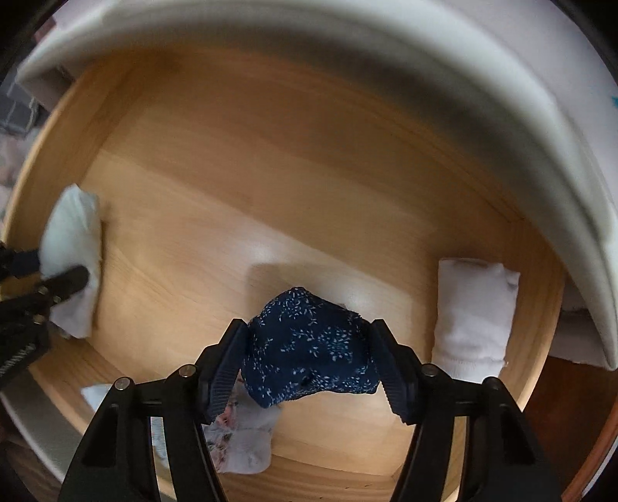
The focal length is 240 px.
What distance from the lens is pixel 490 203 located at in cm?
17.2

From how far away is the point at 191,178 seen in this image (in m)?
0.152

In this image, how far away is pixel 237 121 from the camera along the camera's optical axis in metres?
0.158

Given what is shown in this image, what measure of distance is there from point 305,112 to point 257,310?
0.154 meters

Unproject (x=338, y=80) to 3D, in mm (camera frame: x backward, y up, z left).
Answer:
(-166, 163, -28)

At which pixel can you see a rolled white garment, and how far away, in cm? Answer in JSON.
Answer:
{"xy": [471, 321], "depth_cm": 13.2}

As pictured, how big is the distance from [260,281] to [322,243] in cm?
4.8

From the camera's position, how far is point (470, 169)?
0.170 metres

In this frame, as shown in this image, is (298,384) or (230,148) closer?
(298,384)

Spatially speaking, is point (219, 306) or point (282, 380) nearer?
point (282, 380)

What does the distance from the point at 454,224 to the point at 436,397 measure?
15.8 cm

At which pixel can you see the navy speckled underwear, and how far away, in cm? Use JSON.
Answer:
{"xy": [309, 348], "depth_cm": 9.3}

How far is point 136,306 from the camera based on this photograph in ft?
0.465

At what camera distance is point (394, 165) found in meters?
0.166

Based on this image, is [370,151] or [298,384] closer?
[298,384]

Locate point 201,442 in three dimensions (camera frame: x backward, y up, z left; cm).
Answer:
(-4.2, -4.4, 2.6)

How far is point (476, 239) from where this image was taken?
0.169 metres

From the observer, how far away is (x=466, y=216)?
0.170 meters

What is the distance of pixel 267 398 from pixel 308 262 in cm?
8.9
